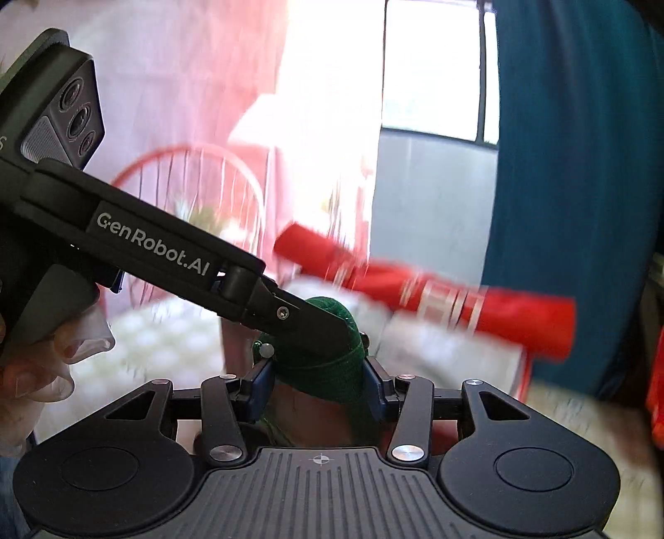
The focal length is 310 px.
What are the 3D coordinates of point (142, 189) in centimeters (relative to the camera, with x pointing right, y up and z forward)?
(-32.4, 18.4, 48.4)

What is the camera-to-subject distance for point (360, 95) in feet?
2.763

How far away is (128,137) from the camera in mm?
425

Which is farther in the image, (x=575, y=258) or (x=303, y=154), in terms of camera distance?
(x=303, y=154)

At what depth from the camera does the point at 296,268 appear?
1.337ft

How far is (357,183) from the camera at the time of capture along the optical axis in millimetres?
985

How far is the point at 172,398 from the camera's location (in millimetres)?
83

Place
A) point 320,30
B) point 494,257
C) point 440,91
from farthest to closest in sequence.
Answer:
point 440,91 > point 320,30 > point 494,257

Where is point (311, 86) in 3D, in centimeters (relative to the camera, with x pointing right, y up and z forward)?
(-1.7, 53.3, 68.8)

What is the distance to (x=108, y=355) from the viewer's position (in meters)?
0.394

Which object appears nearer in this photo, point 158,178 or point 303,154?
point 158,178

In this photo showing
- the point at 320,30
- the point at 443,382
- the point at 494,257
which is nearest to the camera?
the point at 443,382

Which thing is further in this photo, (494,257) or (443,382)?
(494,257)

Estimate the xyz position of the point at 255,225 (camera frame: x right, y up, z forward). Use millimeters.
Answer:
(-151, 154, 730)

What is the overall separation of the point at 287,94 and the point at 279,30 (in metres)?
0.178

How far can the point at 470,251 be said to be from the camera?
185.8 centimetres

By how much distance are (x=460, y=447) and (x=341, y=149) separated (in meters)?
0.935

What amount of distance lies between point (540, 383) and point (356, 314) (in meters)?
0.383

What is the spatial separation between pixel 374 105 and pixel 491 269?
2.527 ft

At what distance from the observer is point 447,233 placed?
188.4cm

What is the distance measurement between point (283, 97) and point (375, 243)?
1548 mm

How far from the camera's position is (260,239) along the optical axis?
75.7cm

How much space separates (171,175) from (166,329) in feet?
0.952
